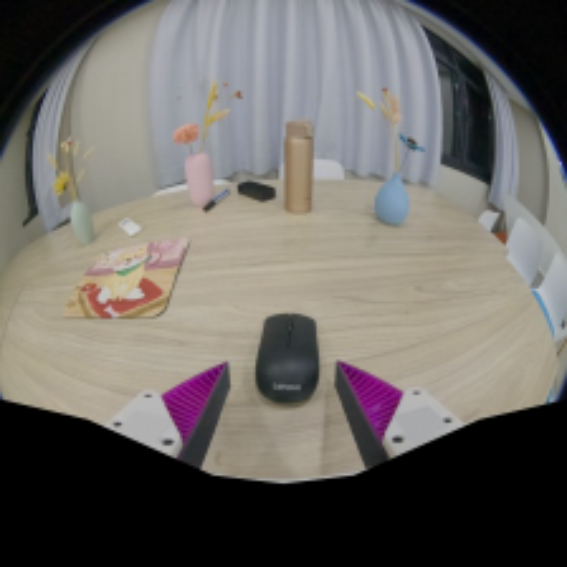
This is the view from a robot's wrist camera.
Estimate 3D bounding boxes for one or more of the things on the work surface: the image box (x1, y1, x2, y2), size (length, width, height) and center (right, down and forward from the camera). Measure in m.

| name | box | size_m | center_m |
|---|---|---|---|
| black computer mouse | [256, 314, 319, 402] | [0.094, 0.055, 0.035] | [0.005, 0.071, 0.206] |

